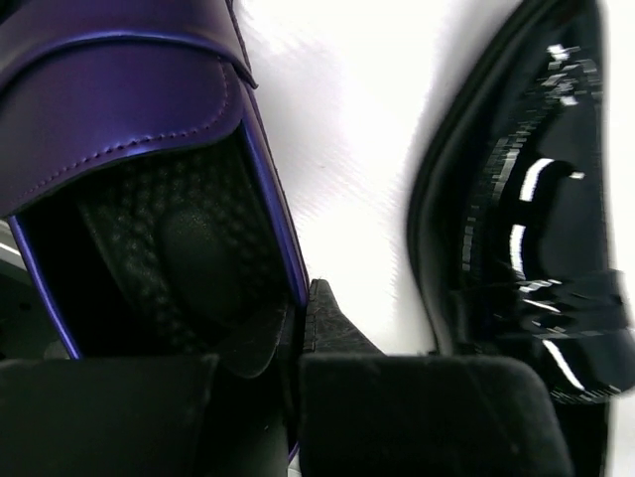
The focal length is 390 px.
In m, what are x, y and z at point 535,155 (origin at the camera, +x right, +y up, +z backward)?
(0.104, 0.043, -0.187)

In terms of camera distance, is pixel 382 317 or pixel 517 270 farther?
pixel 382 317

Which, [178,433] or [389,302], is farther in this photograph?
[389,302]

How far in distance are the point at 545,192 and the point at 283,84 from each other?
143 millimetres

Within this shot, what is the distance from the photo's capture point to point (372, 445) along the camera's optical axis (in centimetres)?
2.9

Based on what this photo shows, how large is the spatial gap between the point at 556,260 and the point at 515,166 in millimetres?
53

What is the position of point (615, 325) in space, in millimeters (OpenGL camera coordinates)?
(145, -40, -188)

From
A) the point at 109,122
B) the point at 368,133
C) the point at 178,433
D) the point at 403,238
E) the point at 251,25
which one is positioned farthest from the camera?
the point at 403,238

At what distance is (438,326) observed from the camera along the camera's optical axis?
0.773ft

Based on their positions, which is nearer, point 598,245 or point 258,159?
point 258,159

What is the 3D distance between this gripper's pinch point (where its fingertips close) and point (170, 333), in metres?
0.06

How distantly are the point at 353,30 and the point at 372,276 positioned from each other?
0.467 feet

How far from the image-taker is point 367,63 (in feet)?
0.66

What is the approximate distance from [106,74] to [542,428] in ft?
0.34

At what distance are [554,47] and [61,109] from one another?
0.19 meters

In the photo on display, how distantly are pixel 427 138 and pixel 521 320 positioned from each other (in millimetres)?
110

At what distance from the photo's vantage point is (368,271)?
9.86 inches

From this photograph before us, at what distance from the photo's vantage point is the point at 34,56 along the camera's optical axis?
0.09 m

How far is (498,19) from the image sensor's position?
0.661ft

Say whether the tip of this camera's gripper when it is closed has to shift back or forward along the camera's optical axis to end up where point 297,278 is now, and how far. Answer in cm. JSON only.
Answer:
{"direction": "back", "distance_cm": 3.7}

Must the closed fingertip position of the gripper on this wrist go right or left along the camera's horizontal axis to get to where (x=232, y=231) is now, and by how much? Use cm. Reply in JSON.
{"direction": "left", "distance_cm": 2.7}

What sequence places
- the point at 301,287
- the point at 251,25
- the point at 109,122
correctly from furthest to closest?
the point at 251,25 > the point at 301,287 > the point at 109,122

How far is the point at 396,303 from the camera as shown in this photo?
0.26 metres

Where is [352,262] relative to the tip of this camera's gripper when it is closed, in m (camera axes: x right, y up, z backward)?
(0.026, 0.004, -0.097)

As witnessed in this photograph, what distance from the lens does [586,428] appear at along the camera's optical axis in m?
0.22

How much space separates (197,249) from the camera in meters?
0.15

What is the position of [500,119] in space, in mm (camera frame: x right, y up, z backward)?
(87, 60, -186)
